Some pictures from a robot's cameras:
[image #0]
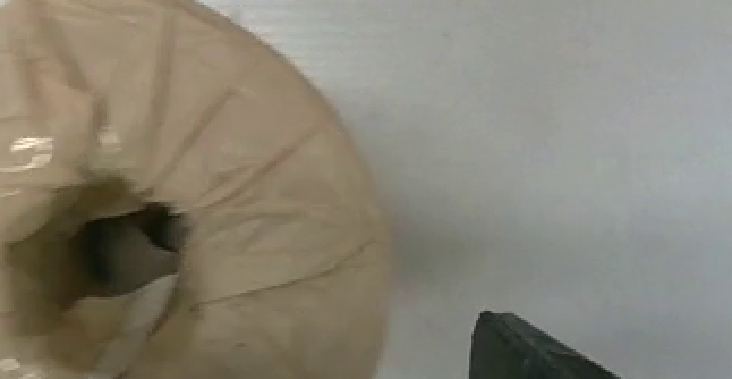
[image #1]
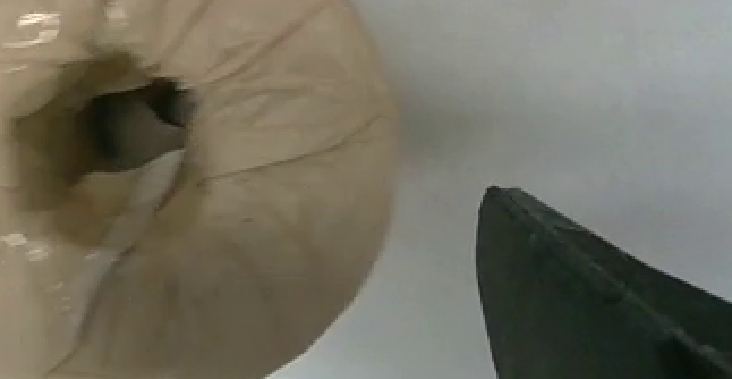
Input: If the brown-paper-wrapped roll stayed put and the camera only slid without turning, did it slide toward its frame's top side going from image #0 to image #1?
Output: no
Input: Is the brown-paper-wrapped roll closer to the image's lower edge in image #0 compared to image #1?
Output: yes
